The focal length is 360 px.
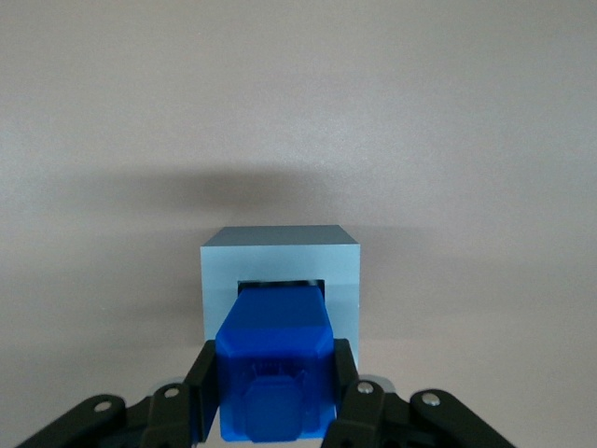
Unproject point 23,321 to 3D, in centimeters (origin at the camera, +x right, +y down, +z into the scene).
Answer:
(-22.0, 7.6, 28.0)

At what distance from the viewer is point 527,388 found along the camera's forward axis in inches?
12.24

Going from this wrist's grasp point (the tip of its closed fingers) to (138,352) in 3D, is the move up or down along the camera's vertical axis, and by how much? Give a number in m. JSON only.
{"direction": "down", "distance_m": 0.050}

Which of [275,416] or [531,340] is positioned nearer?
[275,416]

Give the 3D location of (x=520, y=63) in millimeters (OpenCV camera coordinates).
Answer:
(168, -124, 275)

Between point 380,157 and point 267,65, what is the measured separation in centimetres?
10.9

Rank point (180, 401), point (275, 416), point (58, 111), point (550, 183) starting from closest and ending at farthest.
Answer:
point (180, 401)
point (275, 416)
point (58, 111)
point (550, 183)

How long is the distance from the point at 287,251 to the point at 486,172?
0.184 metres

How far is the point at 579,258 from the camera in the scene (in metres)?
0.298

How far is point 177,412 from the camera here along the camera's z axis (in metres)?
0.098

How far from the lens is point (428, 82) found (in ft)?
0.896

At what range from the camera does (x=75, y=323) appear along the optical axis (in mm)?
283

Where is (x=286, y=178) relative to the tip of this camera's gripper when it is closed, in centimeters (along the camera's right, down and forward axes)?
(-0.2, -8.9, 12.2)

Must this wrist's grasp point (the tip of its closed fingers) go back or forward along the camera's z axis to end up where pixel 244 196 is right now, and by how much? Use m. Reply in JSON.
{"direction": "forward", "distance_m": 0.122}

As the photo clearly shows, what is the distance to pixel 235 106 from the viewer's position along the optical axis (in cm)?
26.8

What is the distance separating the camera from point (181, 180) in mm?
273

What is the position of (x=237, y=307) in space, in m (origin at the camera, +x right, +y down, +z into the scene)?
(-0.031, 0.040, 0.172)

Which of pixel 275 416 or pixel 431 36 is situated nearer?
pixel 275 416

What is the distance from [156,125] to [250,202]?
0.090 metres

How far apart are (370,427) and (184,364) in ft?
0.812

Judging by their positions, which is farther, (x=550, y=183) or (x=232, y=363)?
(x=550, y=183)

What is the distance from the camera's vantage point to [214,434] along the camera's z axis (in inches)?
11.56

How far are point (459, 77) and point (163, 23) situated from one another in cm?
22.4

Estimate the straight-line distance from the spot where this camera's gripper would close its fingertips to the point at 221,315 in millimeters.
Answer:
65

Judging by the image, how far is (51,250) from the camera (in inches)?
10.81

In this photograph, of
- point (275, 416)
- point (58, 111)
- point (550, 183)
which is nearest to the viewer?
point (275, 416)

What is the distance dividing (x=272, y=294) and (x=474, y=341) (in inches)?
8.09
